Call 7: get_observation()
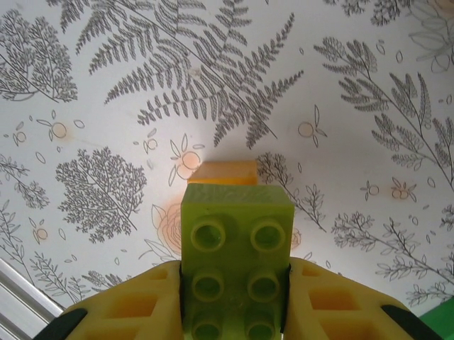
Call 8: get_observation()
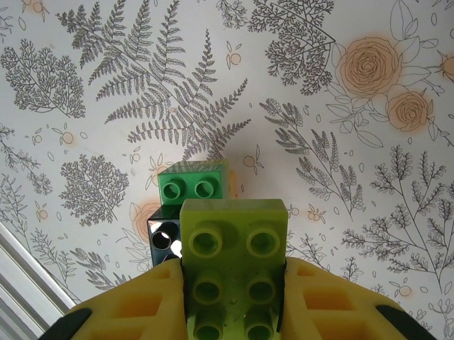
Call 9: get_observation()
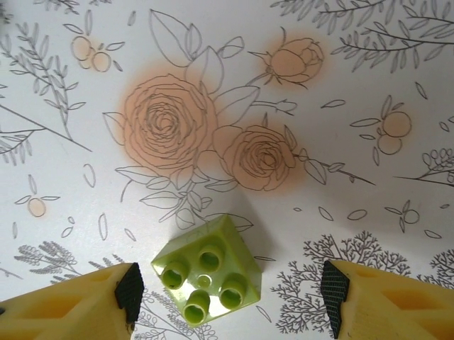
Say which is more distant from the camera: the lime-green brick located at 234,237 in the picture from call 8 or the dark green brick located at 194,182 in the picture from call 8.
The dark green brick.

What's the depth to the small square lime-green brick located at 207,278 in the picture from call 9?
Approximately 10.4 centimeters.

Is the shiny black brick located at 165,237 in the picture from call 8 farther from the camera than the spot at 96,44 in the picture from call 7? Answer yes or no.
No.

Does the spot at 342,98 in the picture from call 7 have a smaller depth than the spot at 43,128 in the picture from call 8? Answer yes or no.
Yes.

